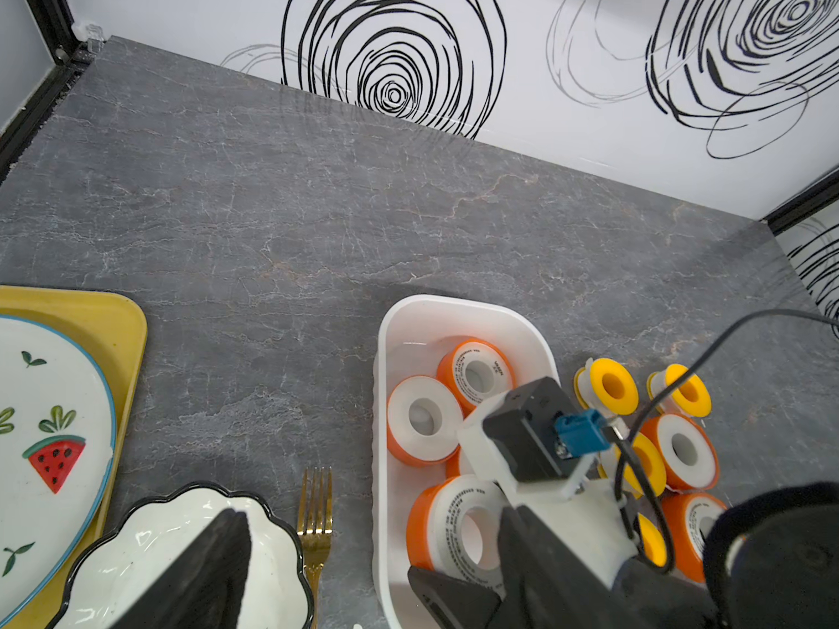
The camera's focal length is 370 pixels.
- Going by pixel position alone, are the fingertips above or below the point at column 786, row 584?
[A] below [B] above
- B
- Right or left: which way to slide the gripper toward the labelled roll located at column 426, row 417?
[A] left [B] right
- B
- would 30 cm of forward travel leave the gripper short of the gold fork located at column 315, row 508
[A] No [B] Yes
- A
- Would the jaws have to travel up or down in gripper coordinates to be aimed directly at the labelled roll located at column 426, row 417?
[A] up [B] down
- B
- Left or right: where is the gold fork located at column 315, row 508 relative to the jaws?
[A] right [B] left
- B
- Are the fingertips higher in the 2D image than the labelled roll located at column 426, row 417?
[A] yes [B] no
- B
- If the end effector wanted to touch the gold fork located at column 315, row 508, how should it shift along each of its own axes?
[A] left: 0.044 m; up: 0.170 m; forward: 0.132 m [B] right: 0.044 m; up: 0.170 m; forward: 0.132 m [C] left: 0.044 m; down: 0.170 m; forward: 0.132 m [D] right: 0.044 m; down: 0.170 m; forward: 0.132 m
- C
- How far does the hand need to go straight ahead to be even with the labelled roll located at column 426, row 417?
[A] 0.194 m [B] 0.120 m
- A
